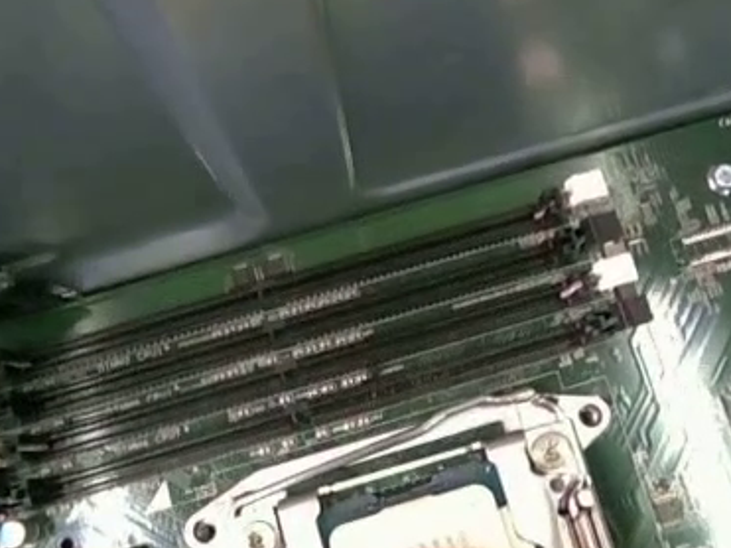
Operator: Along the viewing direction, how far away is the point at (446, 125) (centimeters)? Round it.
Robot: 16 cm
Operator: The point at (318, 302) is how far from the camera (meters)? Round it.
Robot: 0.19 m
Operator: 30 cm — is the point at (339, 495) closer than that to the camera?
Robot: Yes
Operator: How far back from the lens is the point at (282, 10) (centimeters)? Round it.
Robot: 11 cm
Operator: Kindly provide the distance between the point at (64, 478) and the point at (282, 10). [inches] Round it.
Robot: 5 in
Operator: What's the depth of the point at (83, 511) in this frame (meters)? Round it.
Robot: 0.18 m
